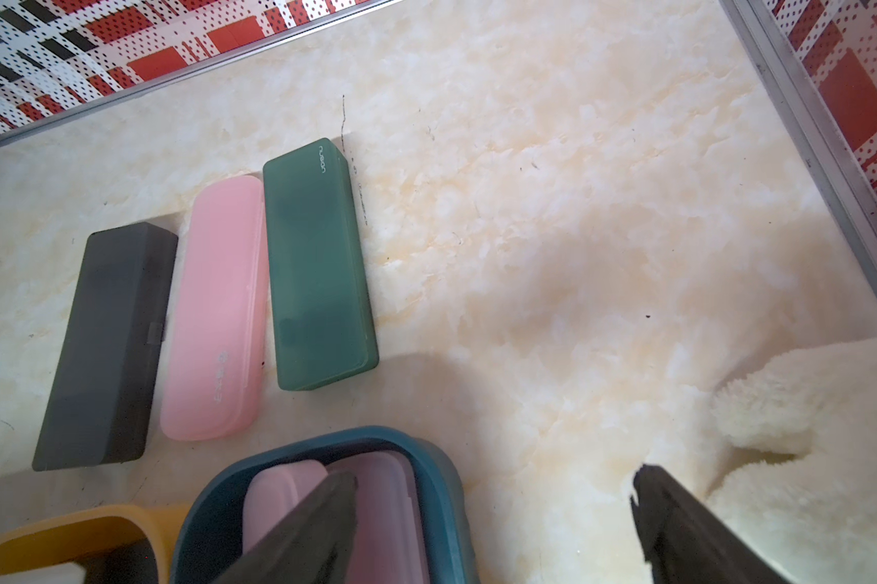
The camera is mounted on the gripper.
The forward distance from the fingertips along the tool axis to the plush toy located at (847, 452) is 4.2 centimeters.
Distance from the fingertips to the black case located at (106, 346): 39.7 centimeters.
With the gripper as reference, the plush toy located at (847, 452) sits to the right.
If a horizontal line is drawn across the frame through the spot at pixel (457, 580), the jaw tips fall above it.
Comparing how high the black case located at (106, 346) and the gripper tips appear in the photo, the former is higher.
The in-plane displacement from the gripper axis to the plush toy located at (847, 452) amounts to 14.4 centimeters right and 2.9 centimeters down.
